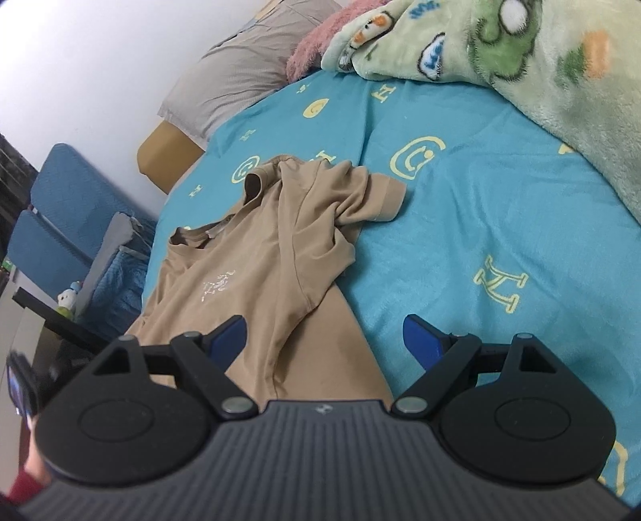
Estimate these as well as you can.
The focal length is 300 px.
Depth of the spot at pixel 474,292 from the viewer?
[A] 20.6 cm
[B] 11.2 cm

[A] 20.6 cm

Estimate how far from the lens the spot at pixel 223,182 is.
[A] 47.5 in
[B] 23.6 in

[B] 23.6 in

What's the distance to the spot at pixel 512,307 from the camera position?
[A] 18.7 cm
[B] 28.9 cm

[A] 18.7 cm

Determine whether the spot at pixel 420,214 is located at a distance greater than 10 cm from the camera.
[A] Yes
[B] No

[A] Yes

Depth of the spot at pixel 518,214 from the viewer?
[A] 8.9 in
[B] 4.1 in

[A] 8.9 in

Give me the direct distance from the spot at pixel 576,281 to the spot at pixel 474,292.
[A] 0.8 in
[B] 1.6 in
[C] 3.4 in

[C] 3.4 in

